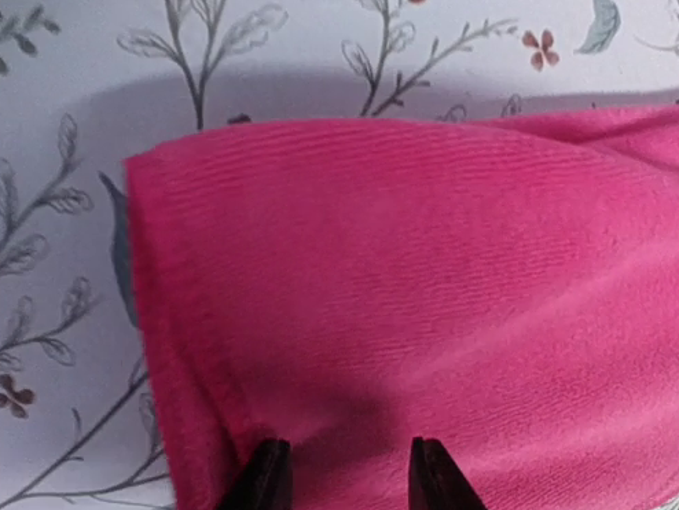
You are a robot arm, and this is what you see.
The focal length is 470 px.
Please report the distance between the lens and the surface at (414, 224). 0.092 m
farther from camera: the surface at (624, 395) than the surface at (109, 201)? yes
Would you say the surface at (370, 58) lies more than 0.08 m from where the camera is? yes
